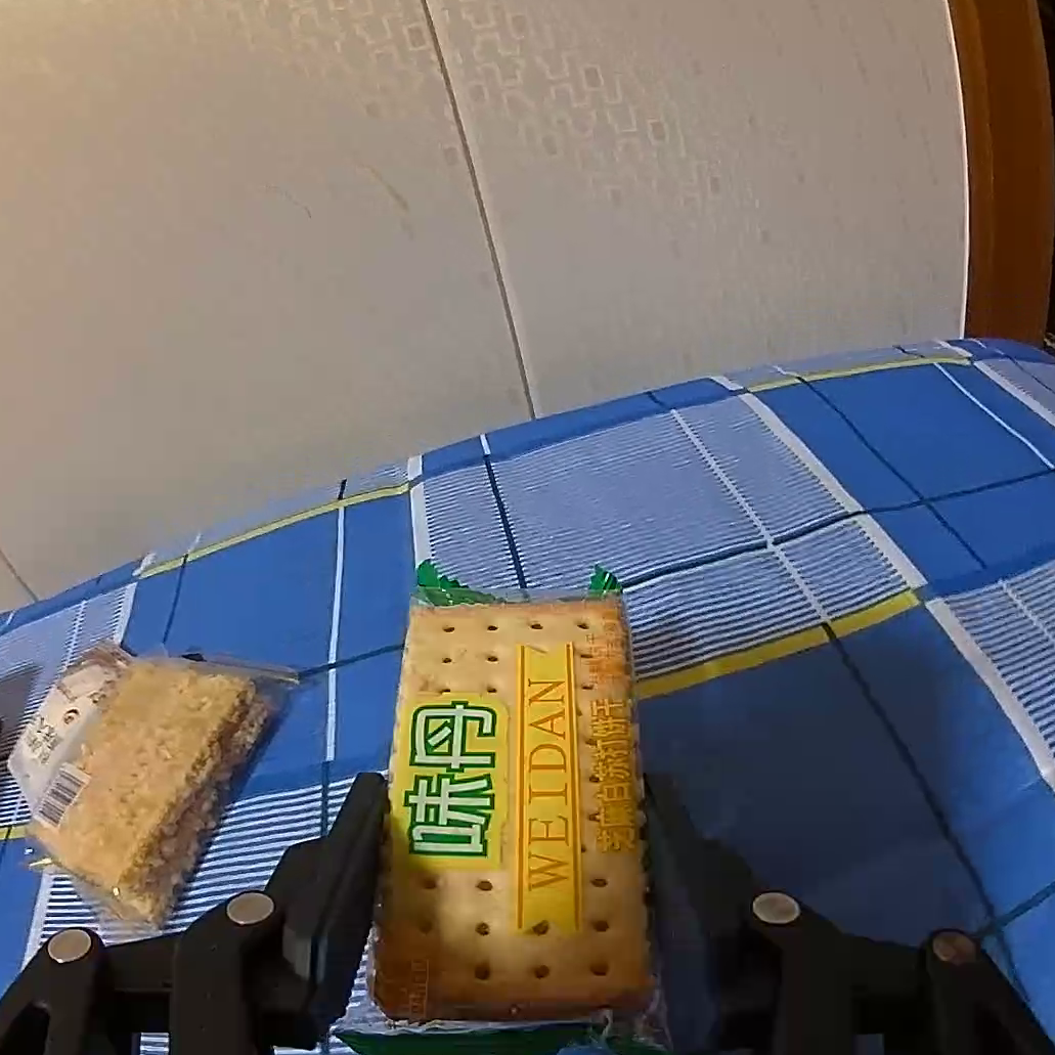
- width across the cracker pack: 4.5 centimetres
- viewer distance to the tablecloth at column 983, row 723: 15.0 centimetres
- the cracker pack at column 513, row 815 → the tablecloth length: 14.9 centimetres
